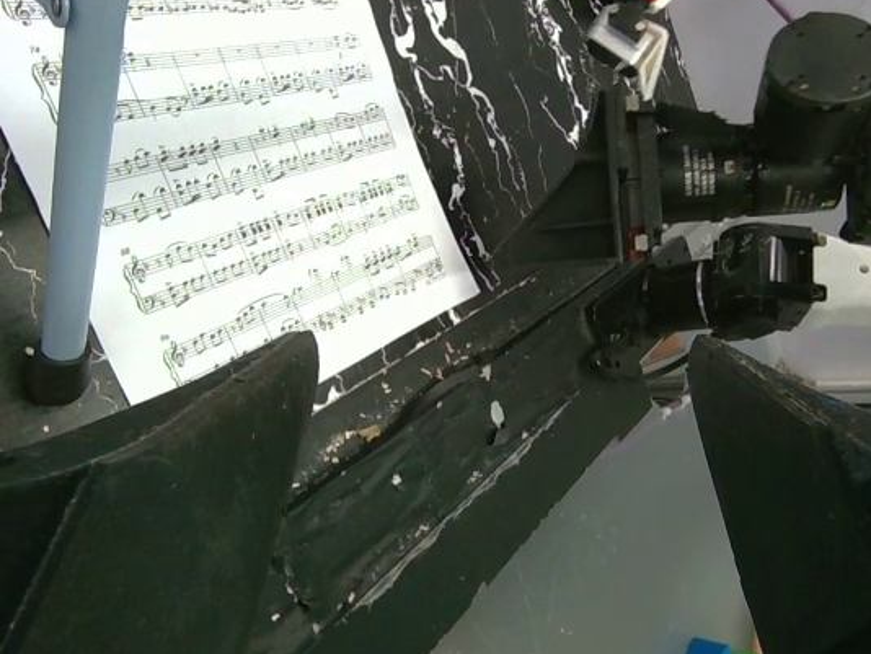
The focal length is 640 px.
1. If the page at (245,154) were moved farther out on its current side of the gripper, which way would it go in the image, right or left?
left
2. If the image is split into two equal columns numbered 0 and 1 from the left, which holds the stand leg at (82,123), column 0 or column 1?
column 0
3. Making a collage where they overlap and the real depth order is kept, which of the page at (245,154) or the stand leg at (82,123) goes behind?
the page
4. Using clock directions with 12 straight ahead, is the stand leg at (82,123) nearer 3 o'clock or 9 o'clock for someone in front of the camera facing it?
3 o'clock
5. Should someone who says the page at (245,154) appears right of the gripper in the wrist camera view be corrected?
yes
